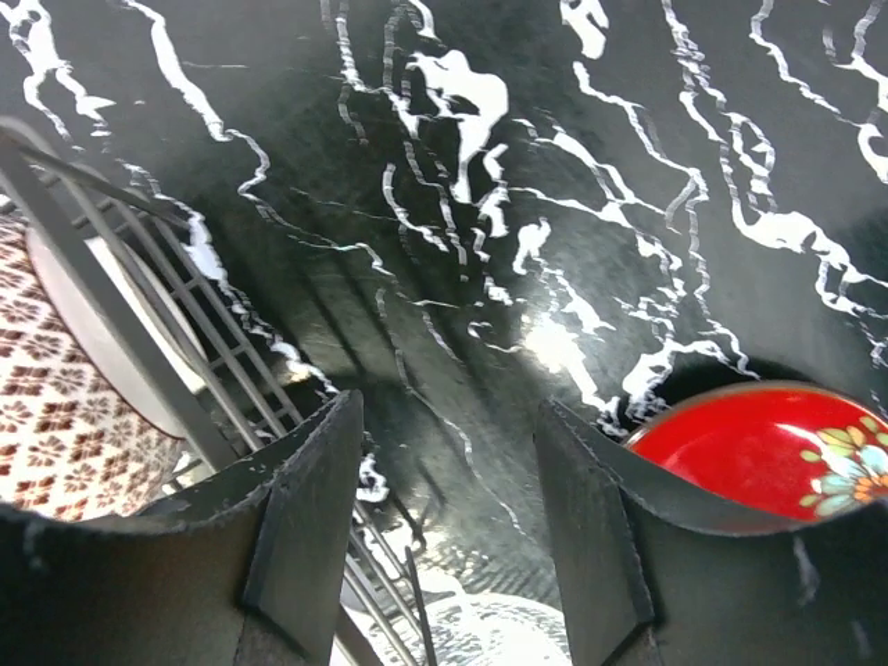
The lateral shift required before the jaws line up with the red flower-rimmed dish seen at column 791, row 450 is 152 millimeters right.
The axial distance from the jaws to the red flower-rimmed dish seen at column 791, row 450 is 33 millimeters.
